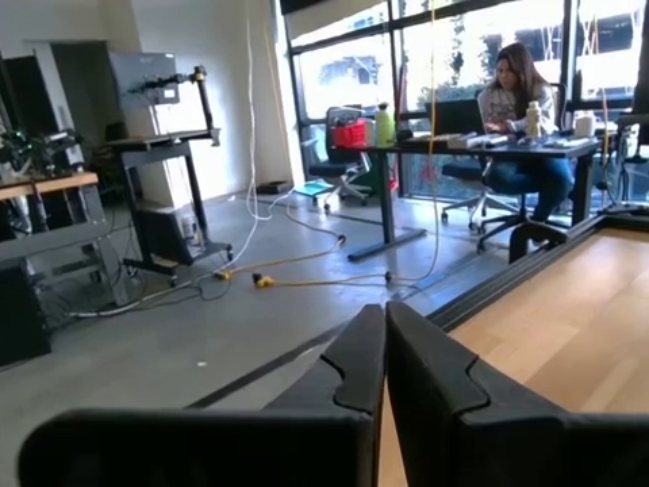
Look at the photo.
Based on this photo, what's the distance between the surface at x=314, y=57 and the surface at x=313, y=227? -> About 6.4 feet.
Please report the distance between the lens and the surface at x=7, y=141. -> 8.3 feet, roughly.
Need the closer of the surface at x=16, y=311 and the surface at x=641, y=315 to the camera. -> The surface at x=641, y=315 sits closer.
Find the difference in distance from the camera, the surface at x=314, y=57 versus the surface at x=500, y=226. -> Something like 5.5 feet.
